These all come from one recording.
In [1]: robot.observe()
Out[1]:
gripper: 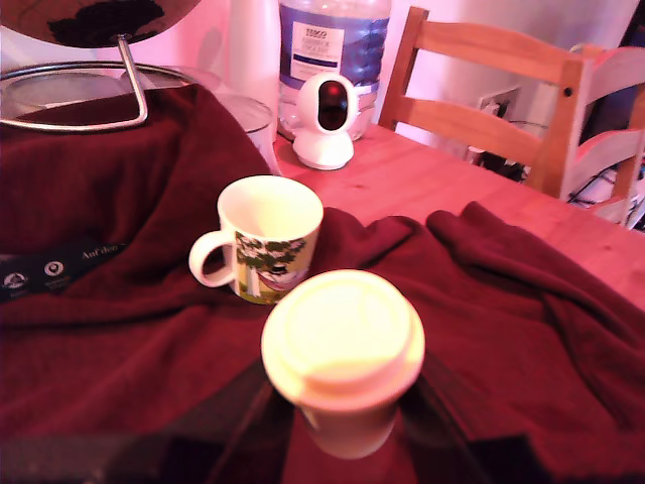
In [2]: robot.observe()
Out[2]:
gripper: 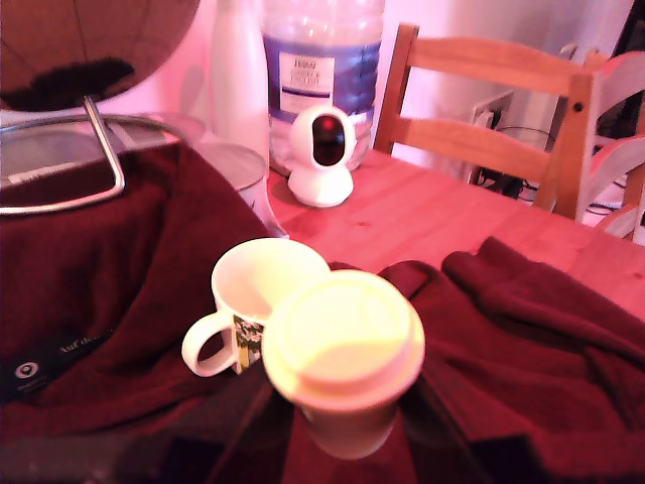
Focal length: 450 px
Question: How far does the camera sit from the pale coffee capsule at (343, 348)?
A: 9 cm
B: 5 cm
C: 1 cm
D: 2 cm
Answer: A

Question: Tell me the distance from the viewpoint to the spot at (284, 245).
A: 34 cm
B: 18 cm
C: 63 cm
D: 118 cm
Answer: A

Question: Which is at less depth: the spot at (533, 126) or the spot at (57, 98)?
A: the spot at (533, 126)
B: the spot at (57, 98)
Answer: B

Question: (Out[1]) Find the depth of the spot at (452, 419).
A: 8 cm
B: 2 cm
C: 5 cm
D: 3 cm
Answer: A

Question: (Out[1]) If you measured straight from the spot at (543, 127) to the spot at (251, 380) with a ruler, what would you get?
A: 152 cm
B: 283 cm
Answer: A

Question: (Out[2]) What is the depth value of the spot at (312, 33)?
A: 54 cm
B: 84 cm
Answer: A

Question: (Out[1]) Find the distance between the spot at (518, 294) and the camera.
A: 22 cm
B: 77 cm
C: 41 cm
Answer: C

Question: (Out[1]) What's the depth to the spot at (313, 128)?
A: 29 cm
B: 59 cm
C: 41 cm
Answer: B

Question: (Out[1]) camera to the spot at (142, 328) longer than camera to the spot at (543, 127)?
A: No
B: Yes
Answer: A

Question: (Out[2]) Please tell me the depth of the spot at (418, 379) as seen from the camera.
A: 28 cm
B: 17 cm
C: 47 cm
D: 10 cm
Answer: D

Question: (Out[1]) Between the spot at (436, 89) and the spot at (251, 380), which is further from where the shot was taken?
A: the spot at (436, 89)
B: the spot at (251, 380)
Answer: A

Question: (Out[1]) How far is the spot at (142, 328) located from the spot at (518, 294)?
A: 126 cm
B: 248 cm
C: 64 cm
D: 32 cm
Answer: D

